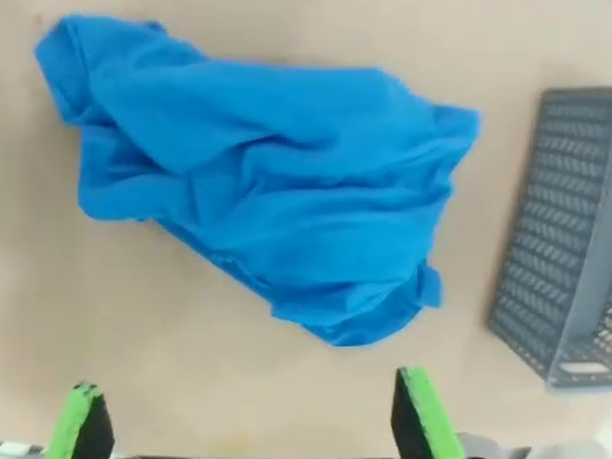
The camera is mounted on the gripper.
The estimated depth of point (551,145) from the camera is forty-seven centimetres.
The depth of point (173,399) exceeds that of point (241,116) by fourteen centimetres.
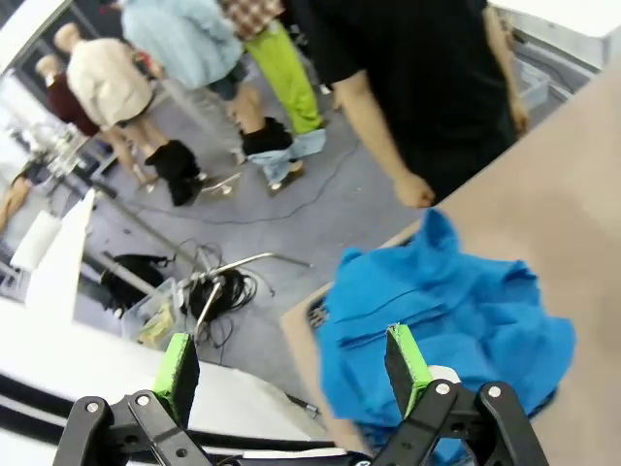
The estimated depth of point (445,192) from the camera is eighty-four centimetres.
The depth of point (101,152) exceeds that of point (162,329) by two hundred twenty centimetres.
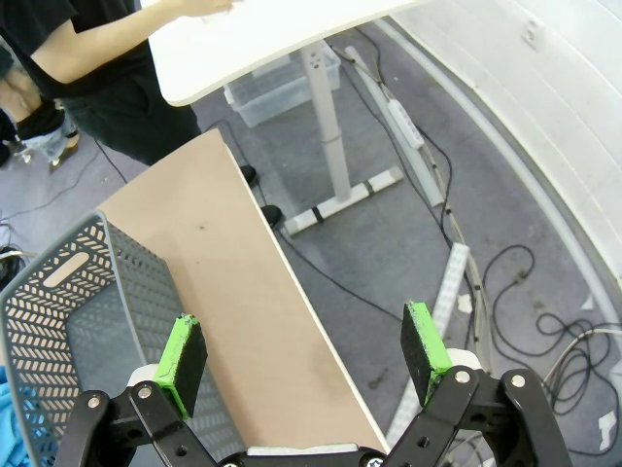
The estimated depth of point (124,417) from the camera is eight centimetres.
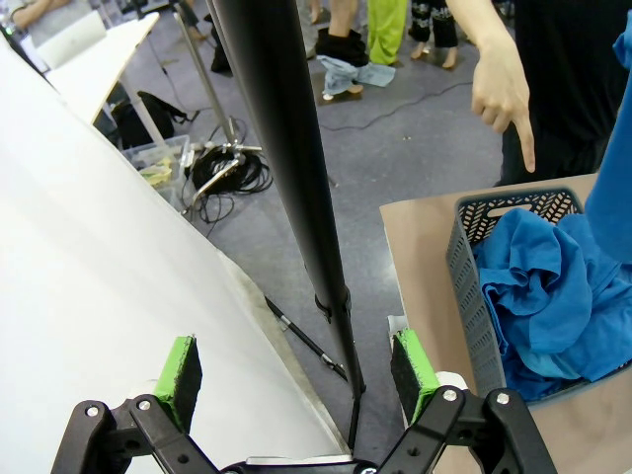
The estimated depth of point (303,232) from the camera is twenty centimetres.
